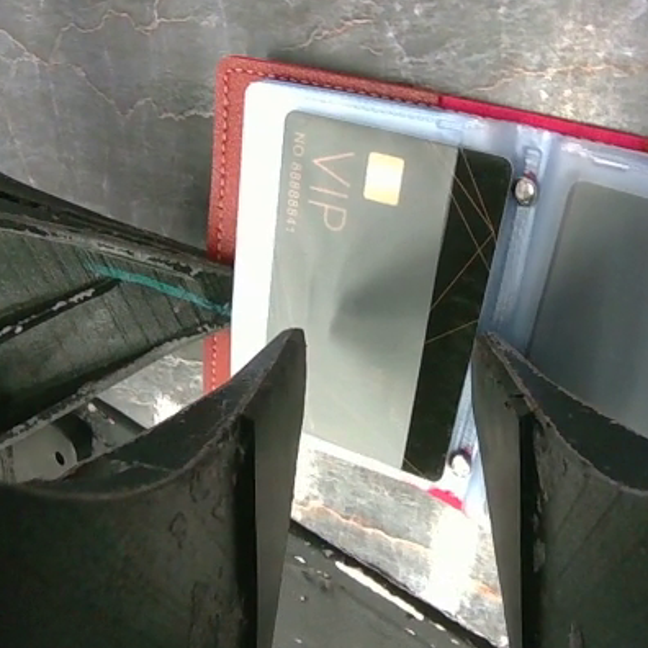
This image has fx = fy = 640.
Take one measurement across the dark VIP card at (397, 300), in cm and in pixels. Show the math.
True size ≈ 5.3 cm
Endpoints: (274, 272), (477, 319)
Size in pixels = √((477 - 274)² + (319 - 272)²) = 208 px
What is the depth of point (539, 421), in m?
0.093
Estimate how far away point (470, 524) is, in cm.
17.3
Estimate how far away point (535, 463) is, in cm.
8.5
